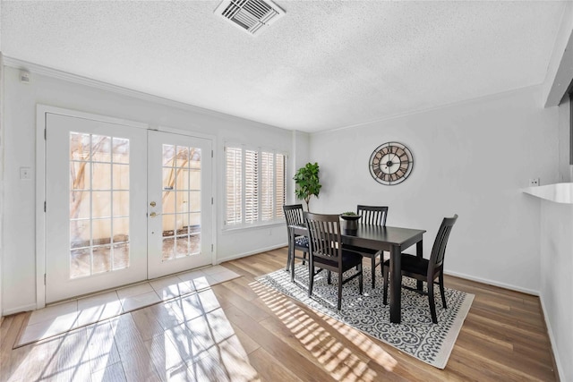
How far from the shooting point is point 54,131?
261 centimetres

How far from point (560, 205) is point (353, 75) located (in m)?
2.09

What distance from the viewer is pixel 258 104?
3568 millimetres

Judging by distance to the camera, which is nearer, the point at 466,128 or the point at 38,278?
the point at 38,278

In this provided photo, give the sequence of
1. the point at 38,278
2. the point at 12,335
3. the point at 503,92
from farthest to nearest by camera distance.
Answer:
1. the point at 503,92
2. the point at 38,278
3. the point at 12,335

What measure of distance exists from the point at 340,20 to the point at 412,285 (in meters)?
3.07

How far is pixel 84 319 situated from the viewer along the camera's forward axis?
2334mm

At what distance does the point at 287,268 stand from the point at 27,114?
3.54 m

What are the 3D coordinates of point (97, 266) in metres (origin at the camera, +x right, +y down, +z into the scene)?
(-2.27, 0.90, 2.89)

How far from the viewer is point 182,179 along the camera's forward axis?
141 inches

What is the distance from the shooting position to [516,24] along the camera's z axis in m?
1.84

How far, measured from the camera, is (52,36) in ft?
6.57

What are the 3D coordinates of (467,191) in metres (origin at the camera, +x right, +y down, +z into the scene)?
(2.54, 0.01, 3.38)

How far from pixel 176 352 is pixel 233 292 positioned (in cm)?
109

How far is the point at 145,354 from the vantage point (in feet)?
6.12

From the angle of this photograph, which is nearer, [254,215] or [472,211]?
[472,211]

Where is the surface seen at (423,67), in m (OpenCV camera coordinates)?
(1.42, -1.28, 2.50)

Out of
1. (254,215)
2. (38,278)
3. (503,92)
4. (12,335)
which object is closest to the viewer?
(12,335)

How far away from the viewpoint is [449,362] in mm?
1785

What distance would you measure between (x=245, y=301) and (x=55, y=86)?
125 inches

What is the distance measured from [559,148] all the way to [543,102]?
0.56 metres

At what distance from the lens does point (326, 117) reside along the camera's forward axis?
4250mm

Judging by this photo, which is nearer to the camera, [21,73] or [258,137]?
[21,73]
